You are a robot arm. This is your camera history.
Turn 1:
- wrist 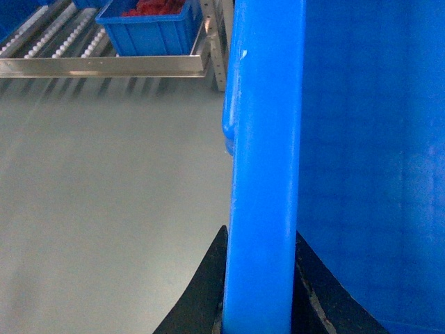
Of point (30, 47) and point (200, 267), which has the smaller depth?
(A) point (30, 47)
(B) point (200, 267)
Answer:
B
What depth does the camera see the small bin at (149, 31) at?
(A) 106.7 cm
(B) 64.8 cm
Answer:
A
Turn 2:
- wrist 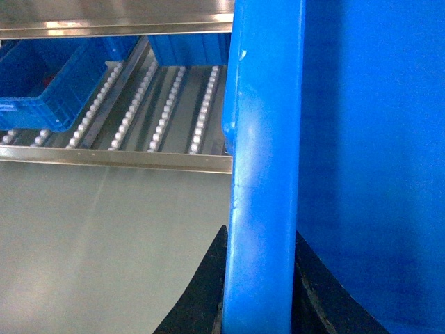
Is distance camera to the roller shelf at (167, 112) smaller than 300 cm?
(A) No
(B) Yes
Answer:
B
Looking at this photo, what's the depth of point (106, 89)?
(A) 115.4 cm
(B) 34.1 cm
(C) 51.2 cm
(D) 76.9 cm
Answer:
A
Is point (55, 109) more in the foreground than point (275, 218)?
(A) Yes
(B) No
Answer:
B
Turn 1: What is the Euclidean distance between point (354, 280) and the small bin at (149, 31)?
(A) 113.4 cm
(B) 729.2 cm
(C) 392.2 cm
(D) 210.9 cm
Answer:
A
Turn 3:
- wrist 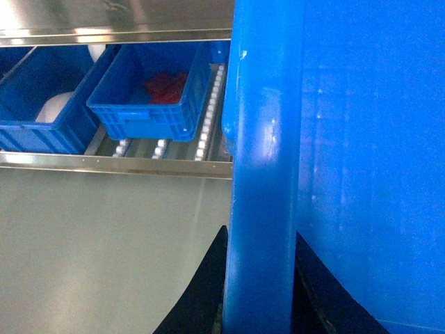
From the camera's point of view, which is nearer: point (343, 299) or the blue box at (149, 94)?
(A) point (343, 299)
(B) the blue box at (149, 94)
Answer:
A
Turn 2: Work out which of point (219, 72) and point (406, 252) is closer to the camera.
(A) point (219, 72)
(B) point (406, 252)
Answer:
B
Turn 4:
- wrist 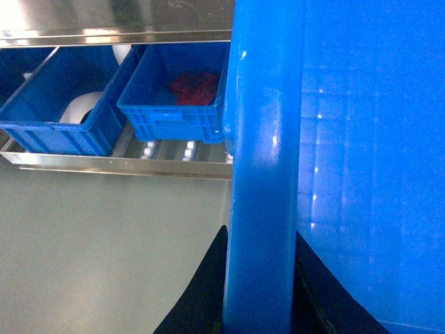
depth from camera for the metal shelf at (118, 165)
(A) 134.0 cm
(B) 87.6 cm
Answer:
B
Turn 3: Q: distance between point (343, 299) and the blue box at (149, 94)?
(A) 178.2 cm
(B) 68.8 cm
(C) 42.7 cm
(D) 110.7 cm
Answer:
D
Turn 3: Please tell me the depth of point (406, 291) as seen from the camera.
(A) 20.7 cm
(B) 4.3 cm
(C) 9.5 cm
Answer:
A
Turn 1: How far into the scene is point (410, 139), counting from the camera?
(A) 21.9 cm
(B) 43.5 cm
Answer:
A
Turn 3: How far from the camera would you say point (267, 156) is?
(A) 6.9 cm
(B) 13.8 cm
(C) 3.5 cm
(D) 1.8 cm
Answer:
A
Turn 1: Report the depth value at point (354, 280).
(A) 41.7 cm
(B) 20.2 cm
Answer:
B
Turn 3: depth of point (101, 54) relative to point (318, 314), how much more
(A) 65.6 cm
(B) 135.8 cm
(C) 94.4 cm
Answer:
C
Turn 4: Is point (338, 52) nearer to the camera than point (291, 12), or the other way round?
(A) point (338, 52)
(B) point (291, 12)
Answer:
B
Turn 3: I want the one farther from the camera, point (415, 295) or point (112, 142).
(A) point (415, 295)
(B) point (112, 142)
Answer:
B
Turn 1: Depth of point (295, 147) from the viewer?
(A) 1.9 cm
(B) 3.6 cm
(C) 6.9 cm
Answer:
C
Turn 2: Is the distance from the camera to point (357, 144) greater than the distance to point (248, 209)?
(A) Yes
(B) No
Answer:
A
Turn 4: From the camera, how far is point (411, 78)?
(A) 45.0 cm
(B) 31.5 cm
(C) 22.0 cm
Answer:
C
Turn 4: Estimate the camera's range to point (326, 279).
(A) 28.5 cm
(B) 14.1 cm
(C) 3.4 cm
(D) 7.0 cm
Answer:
D
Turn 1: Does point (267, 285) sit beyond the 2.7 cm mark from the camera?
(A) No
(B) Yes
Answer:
B
